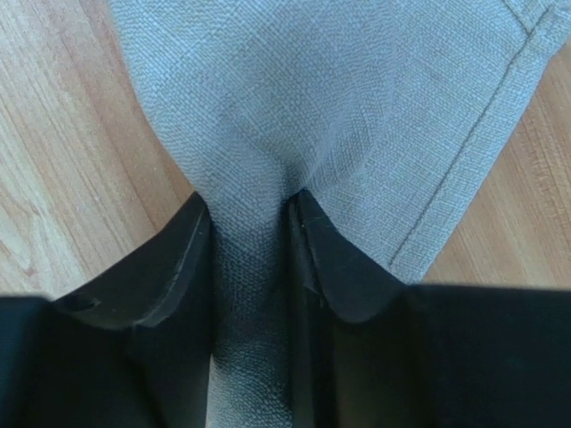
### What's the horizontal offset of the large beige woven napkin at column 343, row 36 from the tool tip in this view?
right by 2.3 centimetres

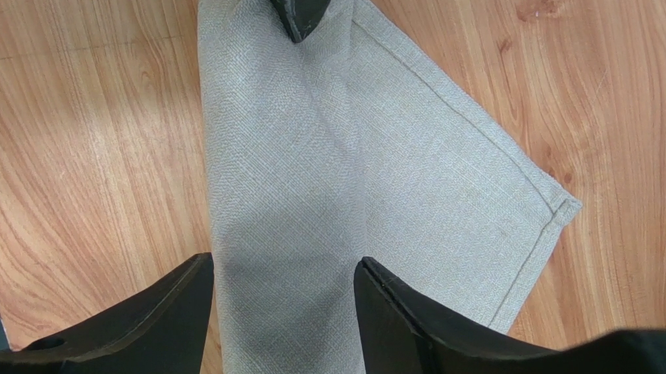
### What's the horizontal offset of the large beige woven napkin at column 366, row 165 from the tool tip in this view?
right by 3.9 centimetres

